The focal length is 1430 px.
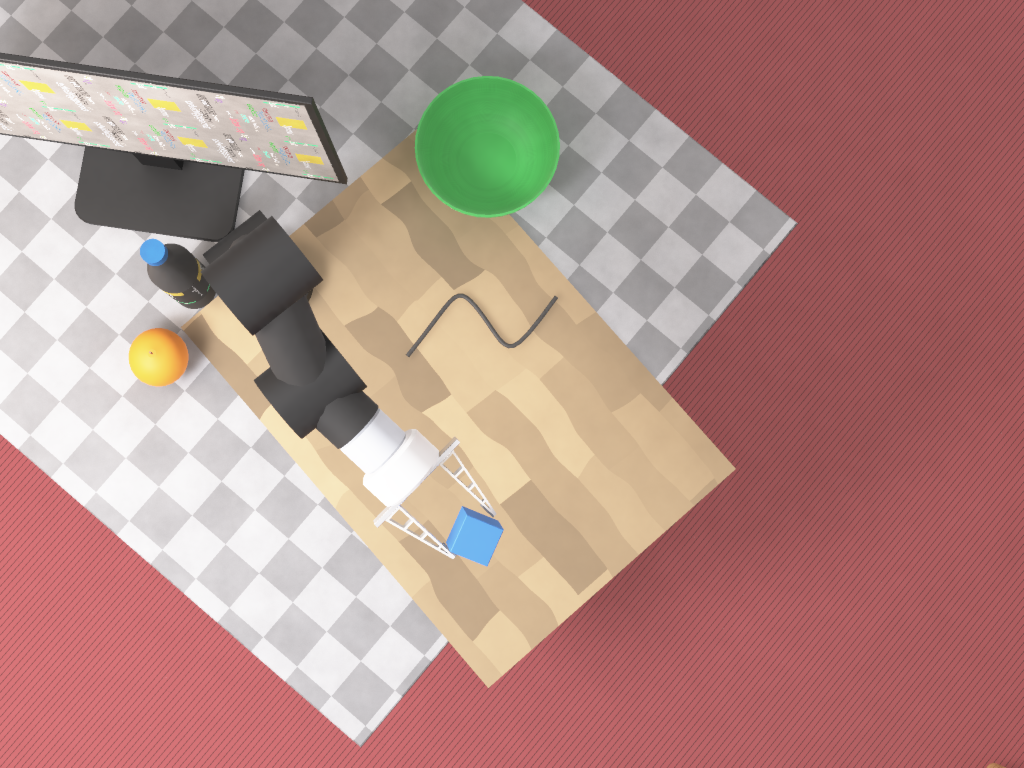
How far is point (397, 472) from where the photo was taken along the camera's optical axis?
151.2 cm

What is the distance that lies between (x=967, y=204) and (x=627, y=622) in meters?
0.966

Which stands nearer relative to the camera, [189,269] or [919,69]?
[189,269]

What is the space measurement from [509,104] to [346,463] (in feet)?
1.747

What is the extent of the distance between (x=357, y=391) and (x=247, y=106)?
0.339 m

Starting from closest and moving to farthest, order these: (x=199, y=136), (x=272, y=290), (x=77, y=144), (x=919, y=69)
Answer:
(x=272, y=290), (x=199, y=136), (x=77, y=144), (x=919, y=69)

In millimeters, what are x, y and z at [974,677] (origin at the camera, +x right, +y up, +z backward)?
(799, -507, -2467)

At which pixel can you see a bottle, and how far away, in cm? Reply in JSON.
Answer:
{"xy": [177, 273], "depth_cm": 177.0}

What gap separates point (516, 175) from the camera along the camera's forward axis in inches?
76.72

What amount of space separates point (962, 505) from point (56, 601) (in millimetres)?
1590

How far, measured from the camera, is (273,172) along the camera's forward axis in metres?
1.843

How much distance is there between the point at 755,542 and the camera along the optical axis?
8.185ft

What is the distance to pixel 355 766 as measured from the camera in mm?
2448

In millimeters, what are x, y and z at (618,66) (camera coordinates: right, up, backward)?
(194, 578, -2598)

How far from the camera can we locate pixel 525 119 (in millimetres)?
1938

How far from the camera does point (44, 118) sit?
1.741 metres

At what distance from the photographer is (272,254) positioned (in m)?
1.382

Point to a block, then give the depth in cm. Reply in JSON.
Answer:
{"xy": [474, 536], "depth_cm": 155.3}

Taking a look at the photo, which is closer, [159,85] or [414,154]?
[159,85]
